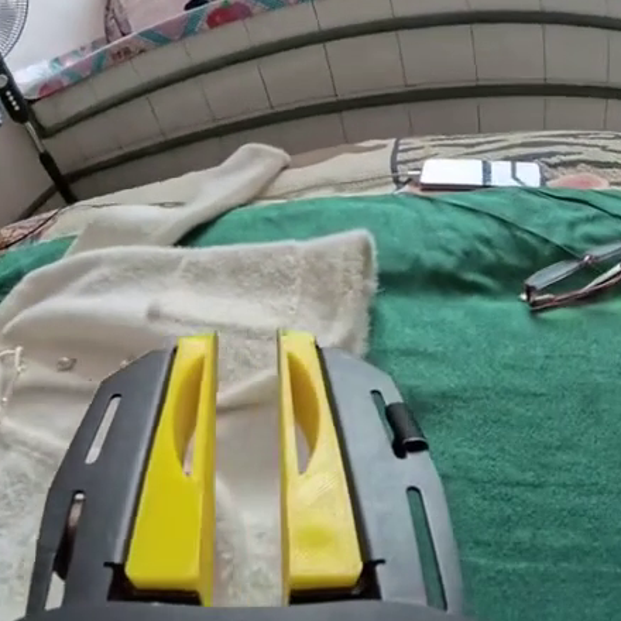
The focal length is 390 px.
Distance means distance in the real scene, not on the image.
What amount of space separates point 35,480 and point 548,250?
0.579 meters

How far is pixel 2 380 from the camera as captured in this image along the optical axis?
1.376 ft

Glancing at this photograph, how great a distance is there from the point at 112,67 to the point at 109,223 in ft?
3.360

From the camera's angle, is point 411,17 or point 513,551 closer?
point 513,551

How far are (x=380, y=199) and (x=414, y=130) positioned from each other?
842mm

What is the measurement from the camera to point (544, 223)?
0.412 metres

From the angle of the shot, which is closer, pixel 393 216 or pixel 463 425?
pixel 463 425

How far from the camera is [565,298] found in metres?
0.354

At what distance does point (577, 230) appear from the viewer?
15.61 inches

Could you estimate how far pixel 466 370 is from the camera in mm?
321

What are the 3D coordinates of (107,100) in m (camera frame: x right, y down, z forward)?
(-0.730, -0.807, 1.253)

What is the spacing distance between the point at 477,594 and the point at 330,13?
1.312 meters

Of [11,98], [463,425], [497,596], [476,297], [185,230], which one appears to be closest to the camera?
[497,596]

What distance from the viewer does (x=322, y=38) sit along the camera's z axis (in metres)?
1.053

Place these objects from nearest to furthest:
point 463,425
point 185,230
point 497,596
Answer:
point 497,596 < point 463,425 < point 185,230

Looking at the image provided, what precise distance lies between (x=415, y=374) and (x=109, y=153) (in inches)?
61.67

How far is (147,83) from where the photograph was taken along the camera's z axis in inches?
47.39

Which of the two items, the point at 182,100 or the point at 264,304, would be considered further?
the point at 182,100

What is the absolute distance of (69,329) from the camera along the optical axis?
45.2 centimetres

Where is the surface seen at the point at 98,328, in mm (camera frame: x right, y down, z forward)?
(-257, 19, 435)

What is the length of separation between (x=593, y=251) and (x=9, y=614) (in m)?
0.644

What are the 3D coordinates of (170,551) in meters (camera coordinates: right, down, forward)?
(-0.023, 0.041, 0.057)

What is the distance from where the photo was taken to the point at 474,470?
0.260 metres
